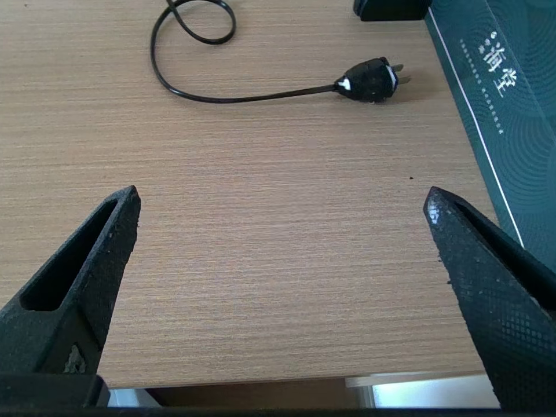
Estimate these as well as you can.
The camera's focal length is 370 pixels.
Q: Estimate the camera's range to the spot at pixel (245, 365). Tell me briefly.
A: Close to 19.7 cm.
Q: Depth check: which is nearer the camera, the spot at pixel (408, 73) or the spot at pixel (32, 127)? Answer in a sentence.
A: That's the spot at pixel (32, 127).
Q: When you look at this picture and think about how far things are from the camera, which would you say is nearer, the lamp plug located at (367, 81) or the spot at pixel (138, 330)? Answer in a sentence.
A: The spot at pixel (138, 330) is closer to the camera.
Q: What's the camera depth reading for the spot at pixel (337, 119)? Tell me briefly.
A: Roughly 27.8 cm from the viewpoint.
